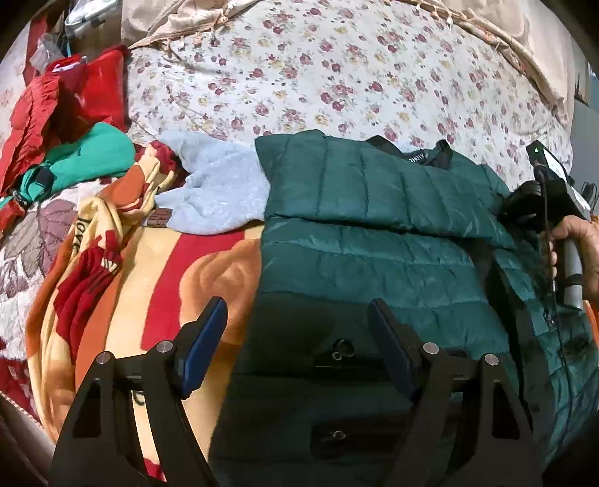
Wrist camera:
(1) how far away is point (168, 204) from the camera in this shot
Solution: Roughly 30.9 cm from the viewpoint.
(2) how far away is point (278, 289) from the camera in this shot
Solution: Roughly 14.4 cm from the viewpoint.
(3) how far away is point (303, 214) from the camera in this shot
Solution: Roughly 20.3 cm from the viewpoint.
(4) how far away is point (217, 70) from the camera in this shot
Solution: Roughly 39.8 cm from the viewpoint.
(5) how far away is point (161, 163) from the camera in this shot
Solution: Roughly 33.1 cm from the viewpoint.
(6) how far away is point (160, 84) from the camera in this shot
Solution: Roughly 38.7 cm from the viewpoint.
